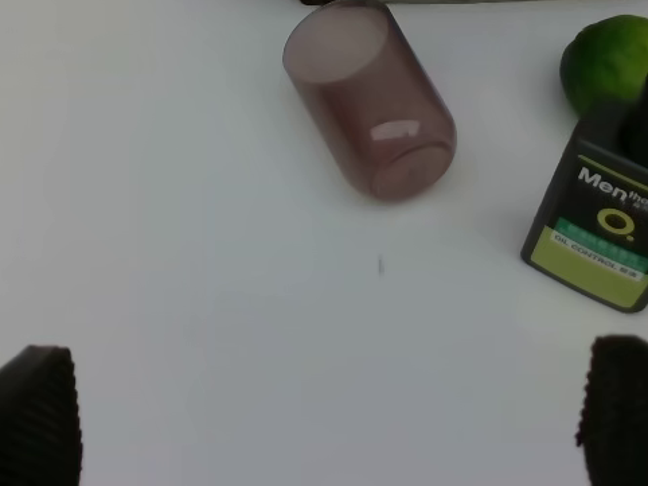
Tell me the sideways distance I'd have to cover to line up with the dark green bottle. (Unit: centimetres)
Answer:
13.0 cm right
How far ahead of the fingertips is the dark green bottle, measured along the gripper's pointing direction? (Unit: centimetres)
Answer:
20.4 cm
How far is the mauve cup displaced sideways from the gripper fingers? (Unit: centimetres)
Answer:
2.9 cm right
